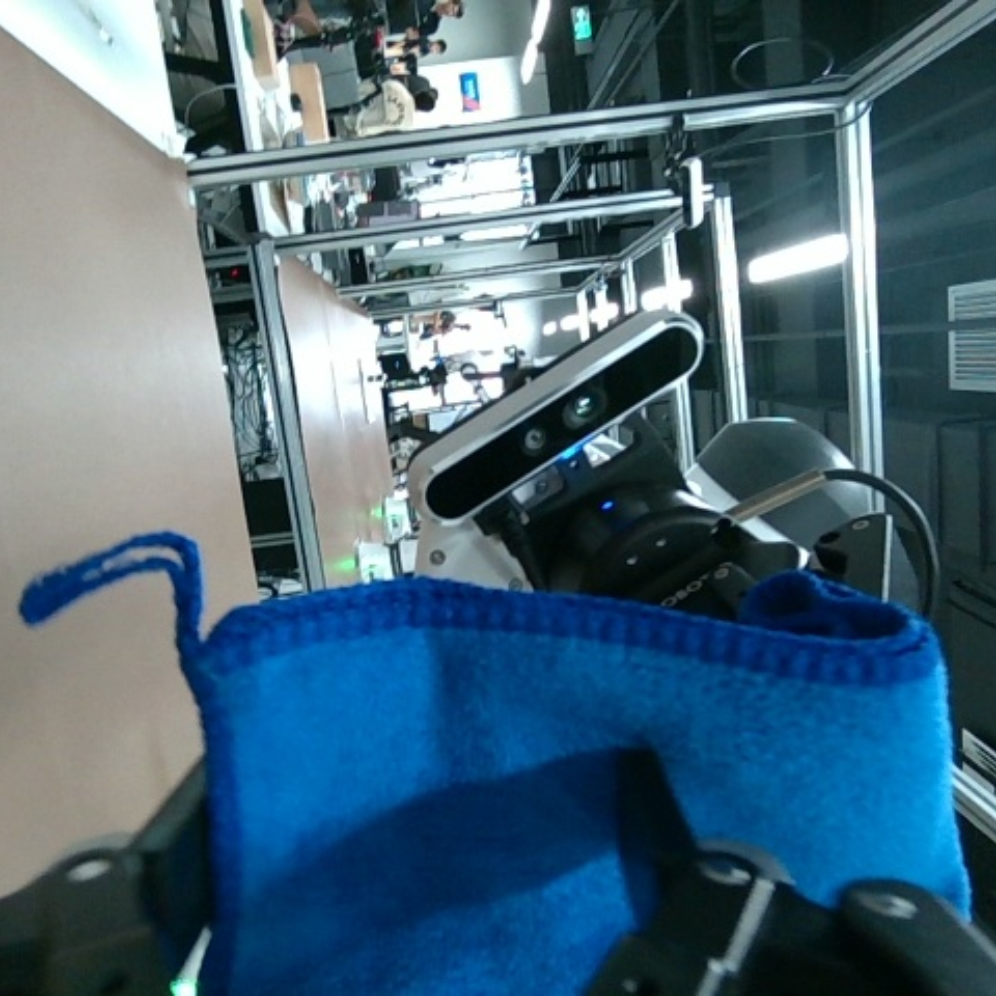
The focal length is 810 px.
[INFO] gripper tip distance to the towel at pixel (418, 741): 3.0 cm
